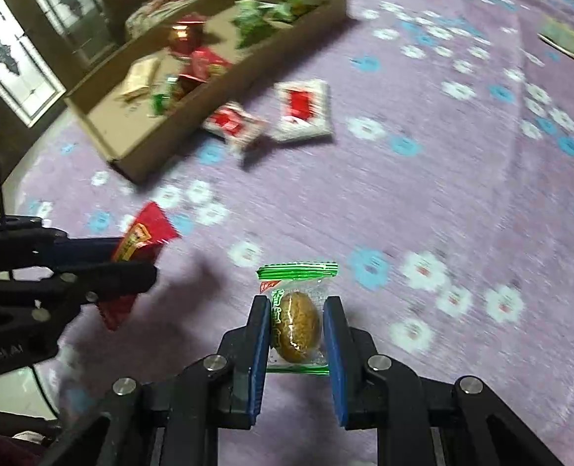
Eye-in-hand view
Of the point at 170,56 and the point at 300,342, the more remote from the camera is the point at 170,56.
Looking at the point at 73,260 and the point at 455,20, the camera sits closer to the point at 73,260.
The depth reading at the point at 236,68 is 0.221 m.
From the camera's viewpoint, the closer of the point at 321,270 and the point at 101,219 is the point at 321,270.
